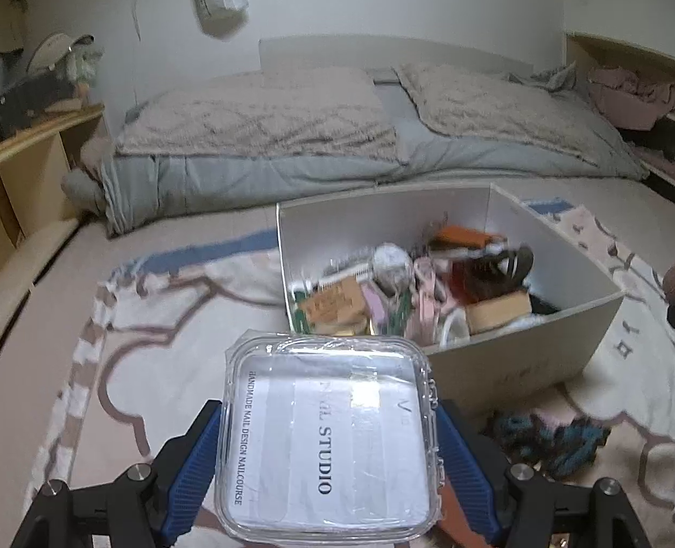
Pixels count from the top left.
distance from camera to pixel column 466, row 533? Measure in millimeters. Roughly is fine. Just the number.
156
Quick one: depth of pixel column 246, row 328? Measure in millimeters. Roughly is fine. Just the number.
379
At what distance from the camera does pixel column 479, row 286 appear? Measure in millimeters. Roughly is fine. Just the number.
328
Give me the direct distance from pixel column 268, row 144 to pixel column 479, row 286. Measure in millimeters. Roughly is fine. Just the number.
584
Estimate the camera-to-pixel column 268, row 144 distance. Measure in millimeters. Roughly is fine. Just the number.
715
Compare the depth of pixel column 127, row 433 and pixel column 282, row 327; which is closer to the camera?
pixel column 127, row 433
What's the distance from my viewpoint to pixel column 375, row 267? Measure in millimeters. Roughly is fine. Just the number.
383
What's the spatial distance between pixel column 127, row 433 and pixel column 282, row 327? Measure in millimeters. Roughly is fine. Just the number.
211
